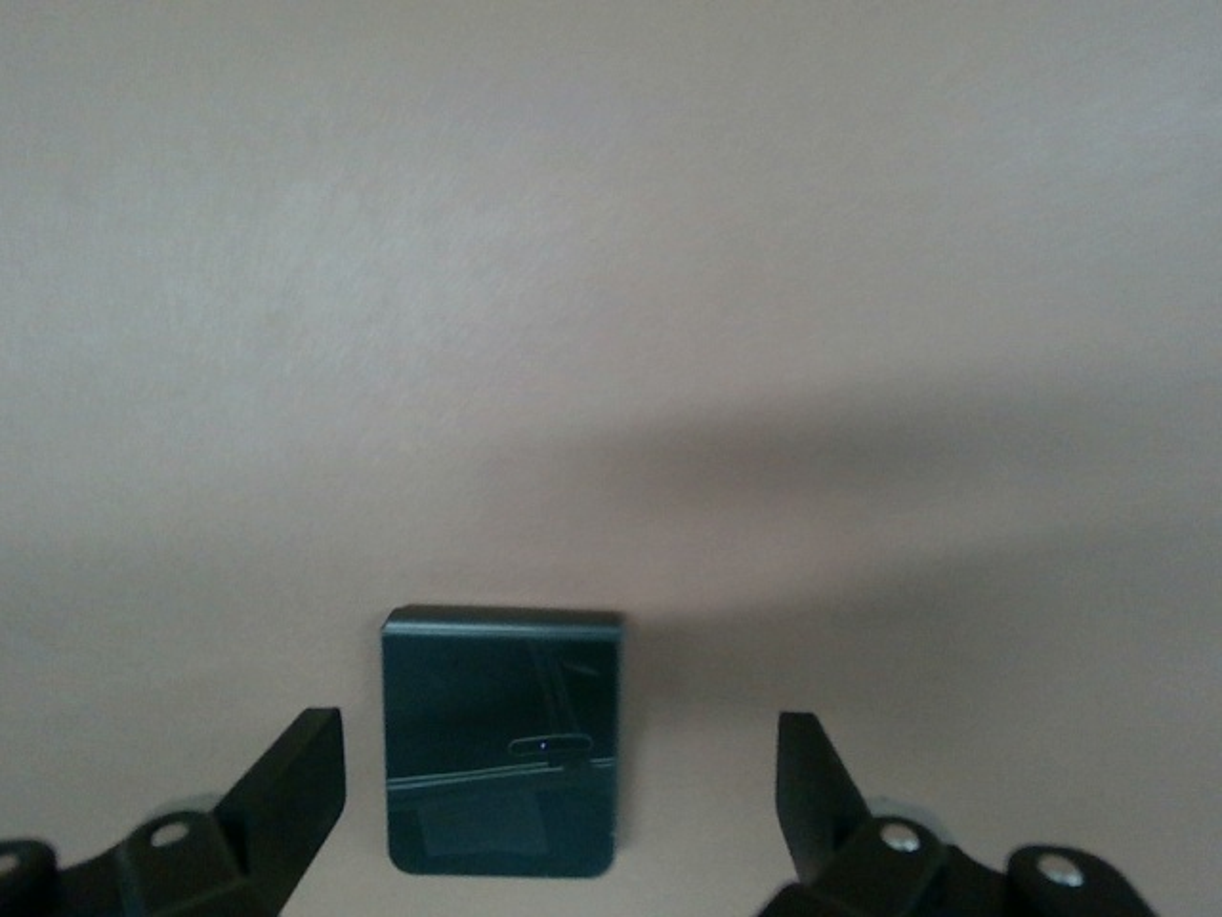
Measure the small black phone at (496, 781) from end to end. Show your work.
Real span ≈ 8.6 cm
Edges: (494, 876), (502, 609)
Span in pixels = sqrt((502 - 494)^2 + (876 - 609)^2) = 267 px
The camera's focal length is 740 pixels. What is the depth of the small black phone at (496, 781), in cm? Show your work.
Distance from the camera = focal length * real span / span in pixels = 740 * 8.6 / 267 = 23.8 cm
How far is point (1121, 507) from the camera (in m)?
0.23
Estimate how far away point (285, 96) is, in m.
0.21
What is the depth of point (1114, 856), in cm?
24.5
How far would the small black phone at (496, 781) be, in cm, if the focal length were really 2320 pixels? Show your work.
Distance from the camera = focal length * real span / span in pixels = 2320 * 8.6 / 267 = 74.7 cm
